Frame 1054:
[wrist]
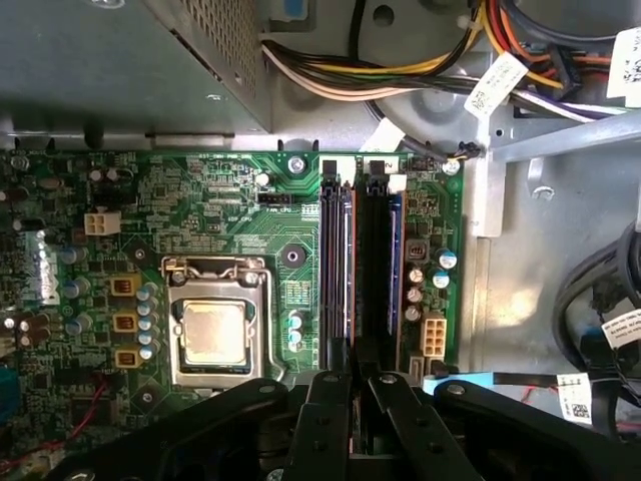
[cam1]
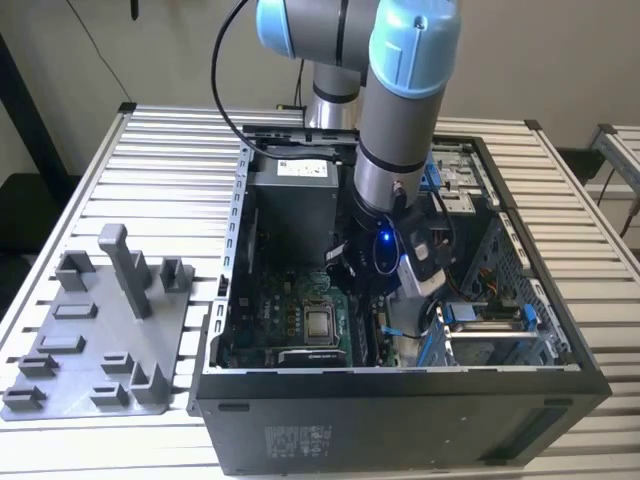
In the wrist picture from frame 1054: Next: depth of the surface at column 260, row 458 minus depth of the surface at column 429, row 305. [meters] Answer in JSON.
{"estimate_m": -0.082}

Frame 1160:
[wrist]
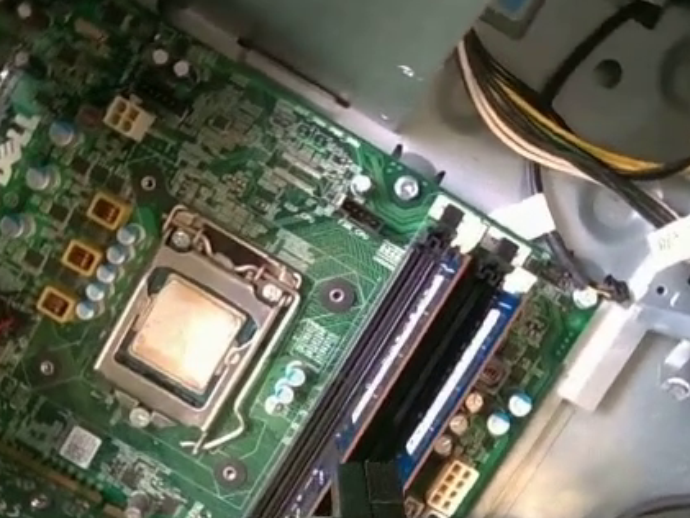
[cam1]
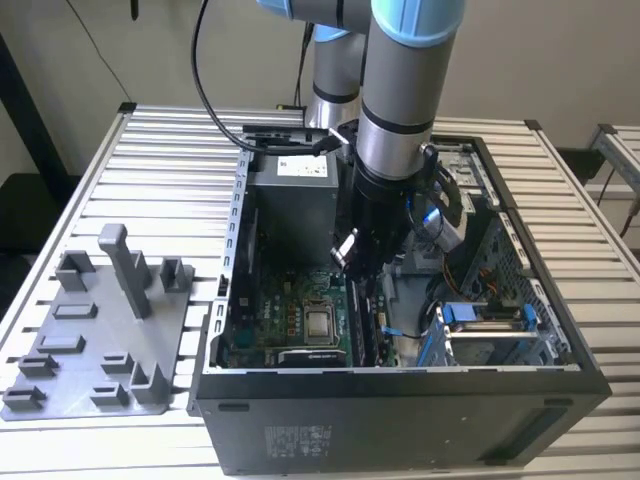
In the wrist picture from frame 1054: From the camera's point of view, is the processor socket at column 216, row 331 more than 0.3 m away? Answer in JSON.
{"estimate": false}

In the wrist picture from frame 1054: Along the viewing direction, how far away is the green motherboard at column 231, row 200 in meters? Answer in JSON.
{"estimate_m": 0.188}

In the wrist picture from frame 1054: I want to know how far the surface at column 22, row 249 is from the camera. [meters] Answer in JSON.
{"estimate_m": 0.193}

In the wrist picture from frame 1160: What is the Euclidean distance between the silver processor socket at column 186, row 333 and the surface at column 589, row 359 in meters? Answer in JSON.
{"estimate_m": 0.144}

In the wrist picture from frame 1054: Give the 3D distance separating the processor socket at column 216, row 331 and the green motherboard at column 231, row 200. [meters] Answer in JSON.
{"estimate_m": 0.064}

